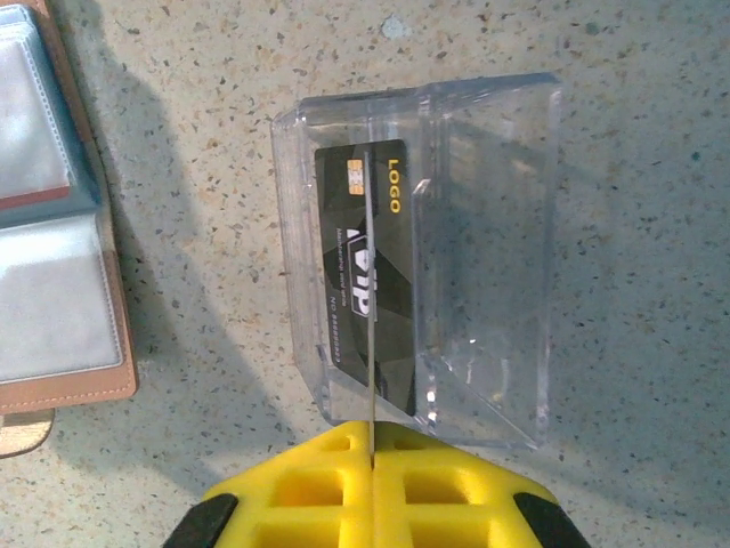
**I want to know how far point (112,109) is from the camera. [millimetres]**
168 mm

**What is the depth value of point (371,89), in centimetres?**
16.6 cm

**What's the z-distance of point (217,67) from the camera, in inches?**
6.5 in

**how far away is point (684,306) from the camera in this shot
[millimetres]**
184 mm

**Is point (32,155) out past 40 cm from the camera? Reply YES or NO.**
NO

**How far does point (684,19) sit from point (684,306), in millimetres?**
109 mm

